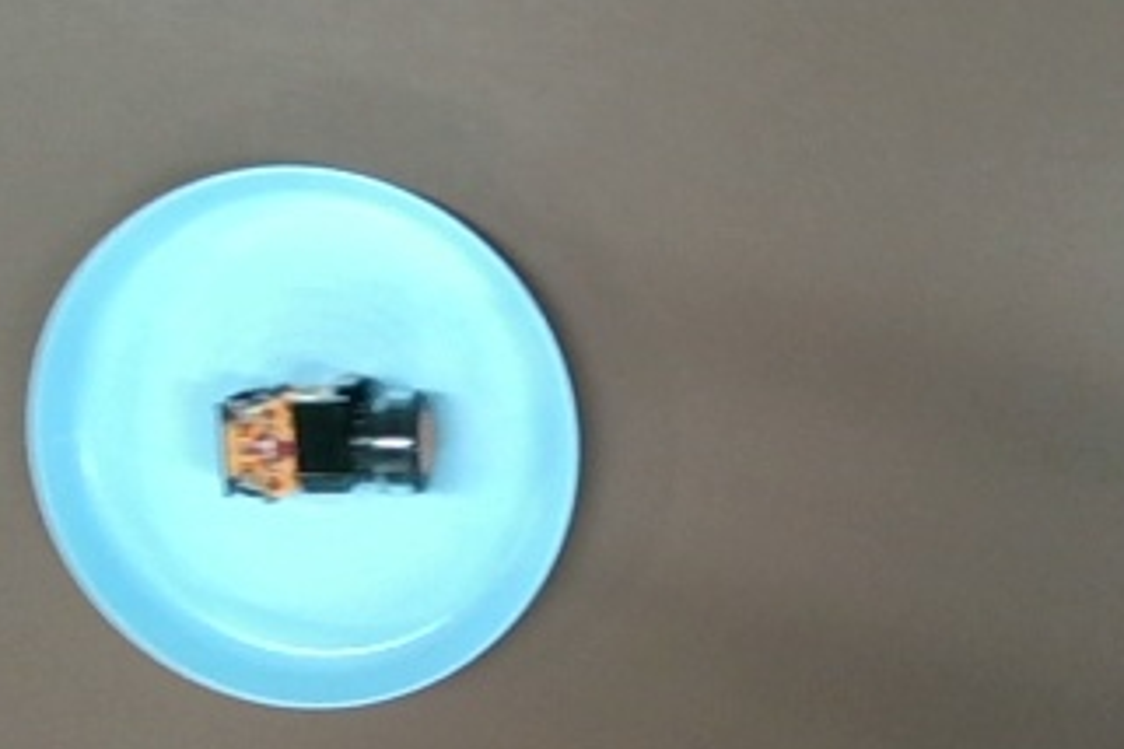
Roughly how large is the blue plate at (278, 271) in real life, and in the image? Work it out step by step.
Actual span ≈ 18.5 cm
Edges: (29, 437), (576, 437)
Apparent span = 576 - 29 = 547 px
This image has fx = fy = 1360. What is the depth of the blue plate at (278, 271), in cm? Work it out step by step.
Depth = focal length × actual span / apparent span = 1360 × 18.5 / 547 = 46.0 cm
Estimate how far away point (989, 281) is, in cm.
44.6
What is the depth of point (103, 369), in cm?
46.0
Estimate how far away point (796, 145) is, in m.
0.438
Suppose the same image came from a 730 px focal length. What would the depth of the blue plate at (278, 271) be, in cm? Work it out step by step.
Depth = focal length × actual span / apparent span = 730 × 18.5 / 547 = 24.7 cm
